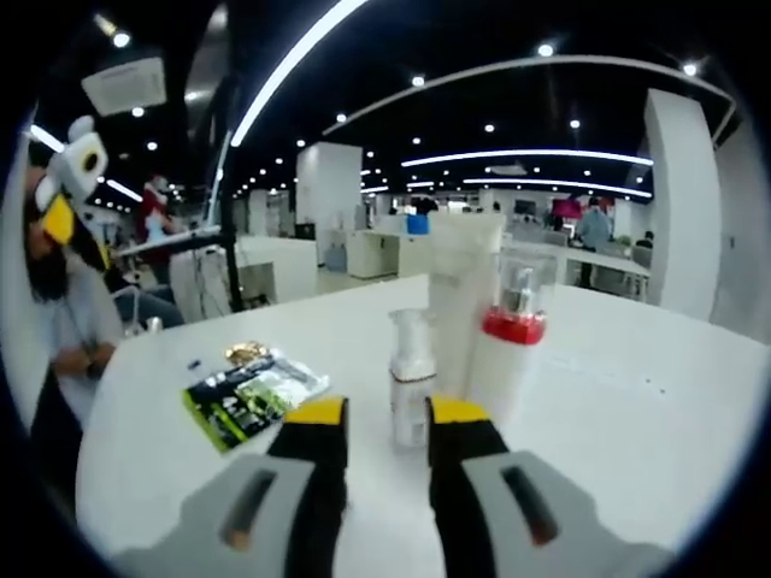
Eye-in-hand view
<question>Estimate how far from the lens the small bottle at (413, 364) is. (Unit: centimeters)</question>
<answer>15.3 centimeters.</answer>
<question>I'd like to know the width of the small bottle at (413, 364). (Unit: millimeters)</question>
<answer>29 millimeters.</answer>
